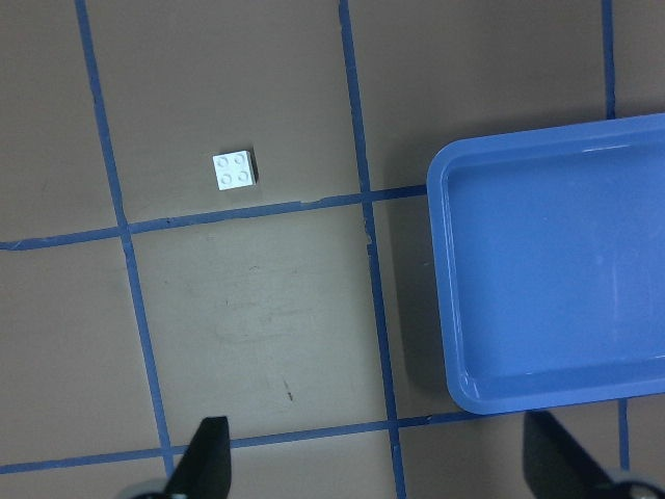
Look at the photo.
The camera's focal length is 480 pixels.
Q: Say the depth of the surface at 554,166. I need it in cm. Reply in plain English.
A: The camera is separated from the surface at 554,166 by 46.4 centimeters.
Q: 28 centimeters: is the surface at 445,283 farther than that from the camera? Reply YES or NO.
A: YES
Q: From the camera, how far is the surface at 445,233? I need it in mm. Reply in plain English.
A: The distance from the camera to the surface at 445,233 is 444 millimeters.
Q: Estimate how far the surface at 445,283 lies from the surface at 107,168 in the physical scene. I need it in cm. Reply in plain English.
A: The segment joining the surface at 107,168 and the surface at 445,283 has a length of 34.2 centimeters.
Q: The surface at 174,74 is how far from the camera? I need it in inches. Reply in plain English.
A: Relative to the camera, the surface at 174,74 sits at a depth of 17.8 inches.
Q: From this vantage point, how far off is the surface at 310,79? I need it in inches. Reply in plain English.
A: Seen from the camera, the surface at 310,79 lies at a depth of 17.8 inches.
